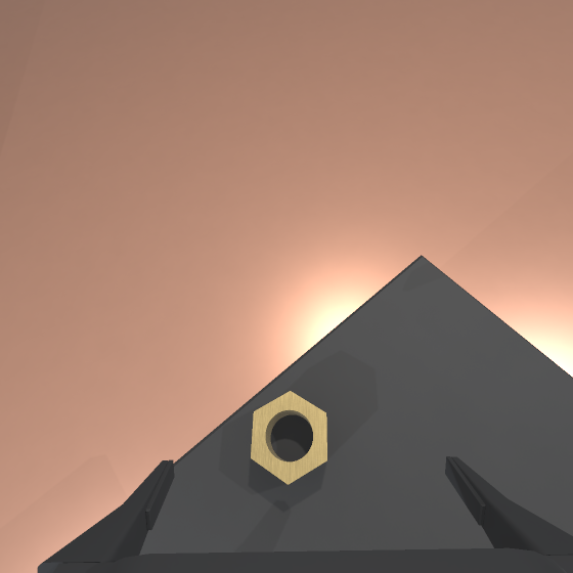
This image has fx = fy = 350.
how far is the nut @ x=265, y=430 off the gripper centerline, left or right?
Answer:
left 1.9 cm
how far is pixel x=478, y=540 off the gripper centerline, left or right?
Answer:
right 8.5 cm
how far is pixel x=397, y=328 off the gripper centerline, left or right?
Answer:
right 6.2 cm
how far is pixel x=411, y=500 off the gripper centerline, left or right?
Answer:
right 5.6 cm
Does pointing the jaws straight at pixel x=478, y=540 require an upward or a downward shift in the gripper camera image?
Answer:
down
